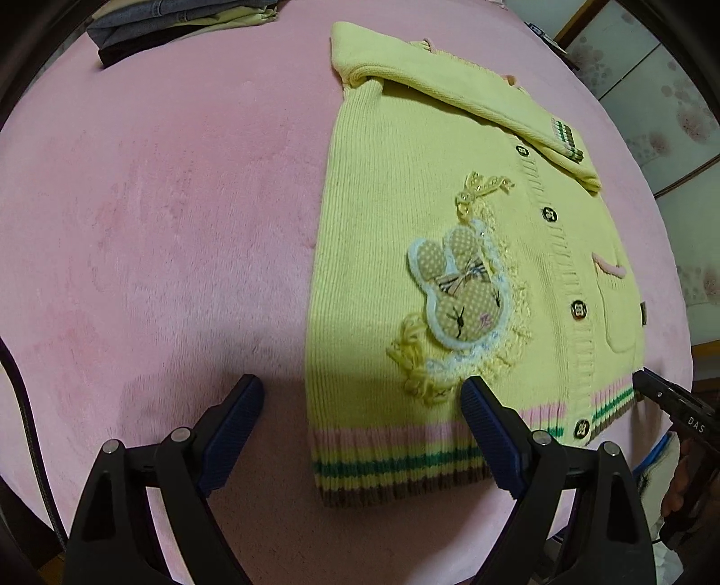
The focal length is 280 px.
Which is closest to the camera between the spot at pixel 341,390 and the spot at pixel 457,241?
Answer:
The spot at pixel 341,390.
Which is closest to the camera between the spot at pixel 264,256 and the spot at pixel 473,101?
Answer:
The spot at pixel 264,256.
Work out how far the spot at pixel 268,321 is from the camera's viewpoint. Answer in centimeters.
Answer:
10.7 cm.
